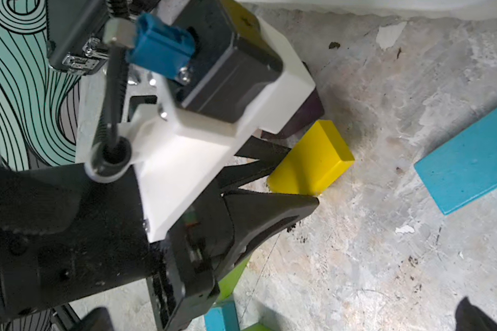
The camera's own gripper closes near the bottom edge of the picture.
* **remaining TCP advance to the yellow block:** 119 millimetres
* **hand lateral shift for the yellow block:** right 21 millimetres
